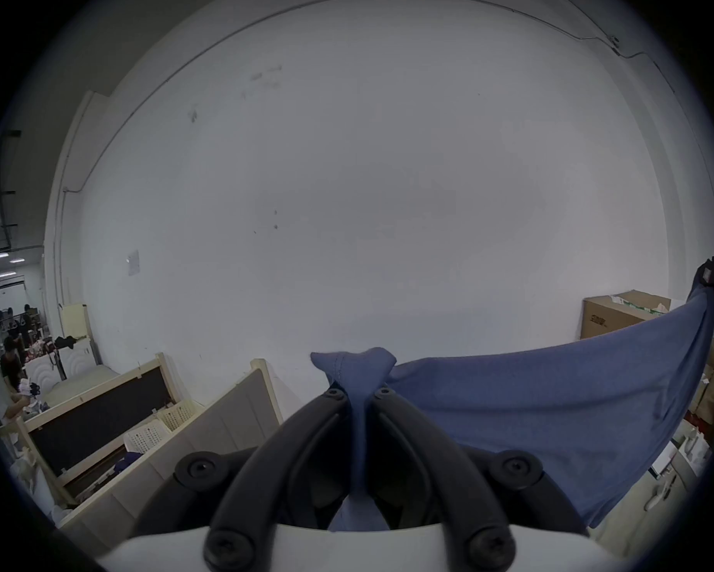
how far away is the surface at (287,269) from the camera in this shot
(in cm) Just the number. 83.3
Does the gap between the lens and the surface at (391,420) exceed 17cm? nope
Work out how far the surface at (290,128) is from the camera's viewpoint. (in cm) Just the number. 75.9
What's the depth of the surface at (392,220) in this frame? (in cm) Just the number. 75.1
